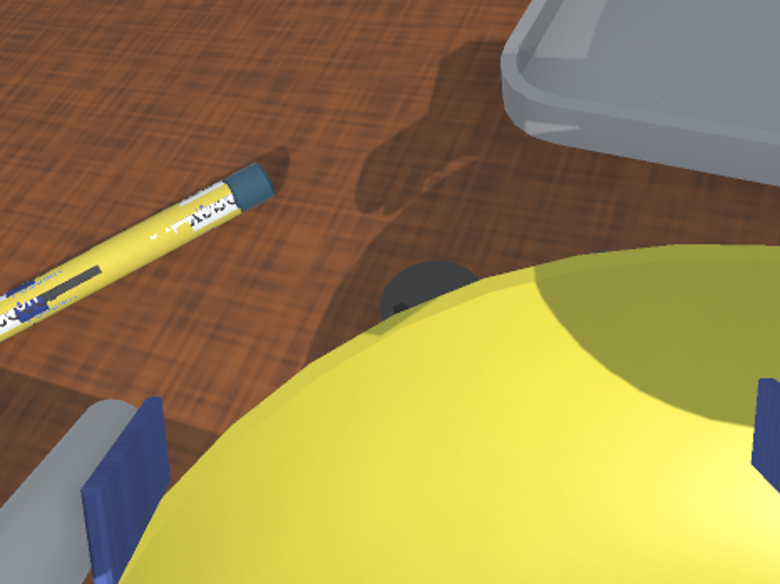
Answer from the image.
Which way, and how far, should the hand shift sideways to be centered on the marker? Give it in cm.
From here, 8.8 centimeters left.
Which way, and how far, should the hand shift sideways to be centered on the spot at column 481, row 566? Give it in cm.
From here, 0.8 centimeters right.
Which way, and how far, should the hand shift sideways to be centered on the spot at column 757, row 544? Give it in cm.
From here, 5.5 centimeters right.
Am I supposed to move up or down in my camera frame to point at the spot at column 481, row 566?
Down, in the camera frame.
